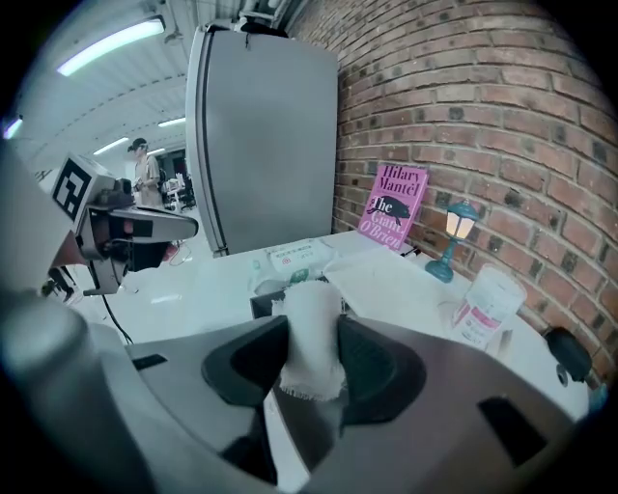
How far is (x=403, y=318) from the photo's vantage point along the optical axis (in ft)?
0.427

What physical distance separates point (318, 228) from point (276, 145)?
39.4 cm

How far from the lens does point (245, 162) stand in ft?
1.405

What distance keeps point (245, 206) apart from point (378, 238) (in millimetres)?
466

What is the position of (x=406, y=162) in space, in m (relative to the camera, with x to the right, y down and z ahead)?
(0.291, -0.257, 0.369)

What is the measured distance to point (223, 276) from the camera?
29.0 cm

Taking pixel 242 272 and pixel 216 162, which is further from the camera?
pixel 216 162

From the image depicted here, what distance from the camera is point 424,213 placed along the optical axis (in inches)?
14.25

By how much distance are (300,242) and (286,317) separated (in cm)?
24.3

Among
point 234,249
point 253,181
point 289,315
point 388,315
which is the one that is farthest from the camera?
point 234,249

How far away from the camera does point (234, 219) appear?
0.494 m

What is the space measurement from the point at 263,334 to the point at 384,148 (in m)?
0.587

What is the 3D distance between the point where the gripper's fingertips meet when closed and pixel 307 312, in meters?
0.007

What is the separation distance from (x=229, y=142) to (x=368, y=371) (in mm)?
589

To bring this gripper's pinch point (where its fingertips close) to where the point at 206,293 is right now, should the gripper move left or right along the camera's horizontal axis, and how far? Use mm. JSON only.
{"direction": "left", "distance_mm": 202}

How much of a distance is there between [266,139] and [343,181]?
0.391 metres

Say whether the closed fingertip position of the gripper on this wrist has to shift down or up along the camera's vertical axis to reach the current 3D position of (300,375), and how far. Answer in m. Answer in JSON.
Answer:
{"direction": "down", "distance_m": 0.046}

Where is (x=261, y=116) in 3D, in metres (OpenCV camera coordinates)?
(-0.169, -0.431, 0.376)

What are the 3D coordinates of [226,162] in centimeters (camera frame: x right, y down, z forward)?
(-27.9, -27.1, 39.9)

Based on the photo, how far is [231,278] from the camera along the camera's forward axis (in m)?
0.287

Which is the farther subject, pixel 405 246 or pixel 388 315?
pixel 405 246

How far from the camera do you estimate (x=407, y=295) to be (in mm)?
157

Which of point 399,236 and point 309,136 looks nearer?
point 399,236

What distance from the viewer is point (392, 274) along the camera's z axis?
19.2cm

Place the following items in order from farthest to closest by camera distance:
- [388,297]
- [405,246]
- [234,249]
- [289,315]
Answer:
[234,249]
[405,246]
[388,297]
[289,315]

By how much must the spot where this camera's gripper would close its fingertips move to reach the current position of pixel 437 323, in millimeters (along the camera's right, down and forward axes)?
(142, 31, 10)

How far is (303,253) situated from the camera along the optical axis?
0.302m
